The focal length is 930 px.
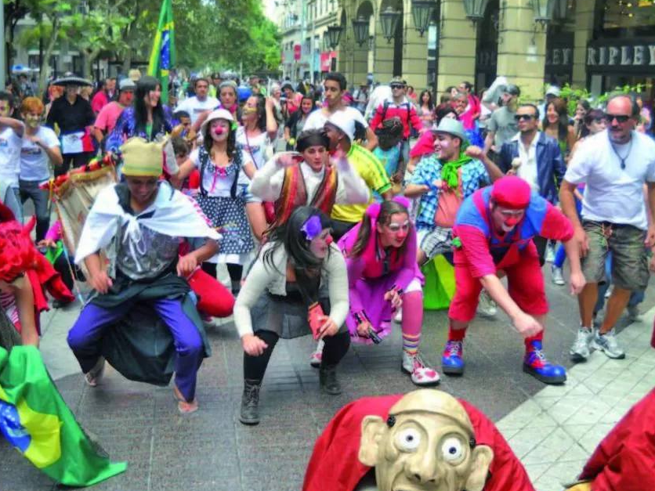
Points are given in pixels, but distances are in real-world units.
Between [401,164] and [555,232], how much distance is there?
3865 millimetres

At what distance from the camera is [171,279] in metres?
5.72

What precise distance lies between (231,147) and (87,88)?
9.67 metres

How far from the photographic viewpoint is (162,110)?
30.8 feet

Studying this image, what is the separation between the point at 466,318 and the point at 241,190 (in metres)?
2.57

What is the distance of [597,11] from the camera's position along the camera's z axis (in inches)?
978

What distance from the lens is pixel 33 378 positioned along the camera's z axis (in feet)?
14.5

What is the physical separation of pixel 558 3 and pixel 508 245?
647 inches

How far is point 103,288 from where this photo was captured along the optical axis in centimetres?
553

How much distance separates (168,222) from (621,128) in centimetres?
325

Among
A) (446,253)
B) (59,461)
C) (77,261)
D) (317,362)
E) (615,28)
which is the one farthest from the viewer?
(615,28)

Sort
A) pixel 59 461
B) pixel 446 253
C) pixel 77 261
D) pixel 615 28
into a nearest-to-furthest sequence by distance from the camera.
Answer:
1. pixel 59 461
2. pixel 77 261
3. pixel 446 253
4. pixel 615 28

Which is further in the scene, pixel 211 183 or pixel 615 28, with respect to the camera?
pixel 615 28

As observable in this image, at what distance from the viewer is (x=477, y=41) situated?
31135 millimetres

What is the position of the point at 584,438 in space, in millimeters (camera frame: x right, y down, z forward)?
(1475, 1108, 5277)

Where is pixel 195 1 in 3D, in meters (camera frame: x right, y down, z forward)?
(-4.30, -7.96, 30.36)

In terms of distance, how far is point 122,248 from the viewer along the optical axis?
563cm

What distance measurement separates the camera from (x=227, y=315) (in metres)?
6.79

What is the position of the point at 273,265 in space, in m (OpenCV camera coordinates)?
(-0.31, 0.12, 5.44)

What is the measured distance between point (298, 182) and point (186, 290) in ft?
3.82

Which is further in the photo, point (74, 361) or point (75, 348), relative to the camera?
point (74, 361)

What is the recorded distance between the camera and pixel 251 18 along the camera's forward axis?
59939 mm

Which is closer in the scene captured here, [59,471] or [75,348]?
[59,471]
